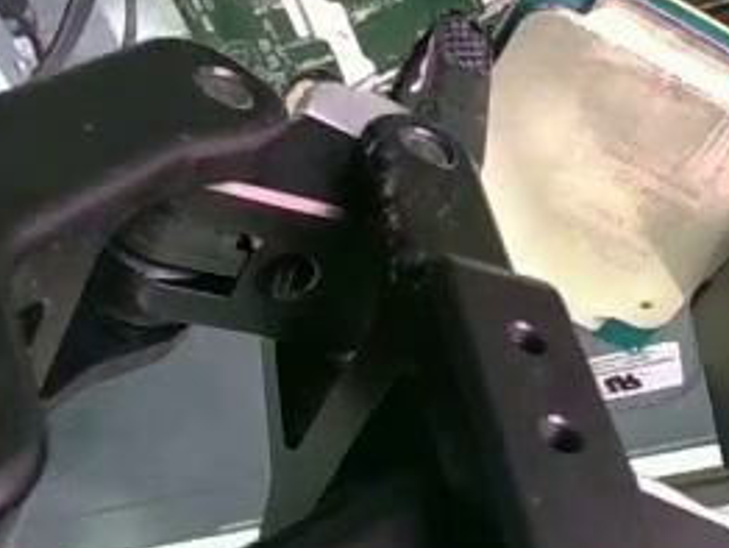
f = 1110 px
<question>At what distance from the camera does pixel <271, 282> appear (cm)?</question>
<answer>approximately 11.0 cm</answer>
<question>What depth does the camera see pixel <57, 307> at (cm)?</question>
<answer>approximately 9.2 cm</answer>
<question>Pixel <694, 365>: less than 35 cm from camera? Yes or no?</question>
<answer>yes</answer>
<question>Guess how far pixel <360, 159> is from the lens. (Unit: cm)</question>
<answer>approximately 11.4 cm</answer>
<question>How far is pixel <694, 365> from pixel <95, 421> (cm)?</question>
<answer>approximately 18.0 cm</answer>
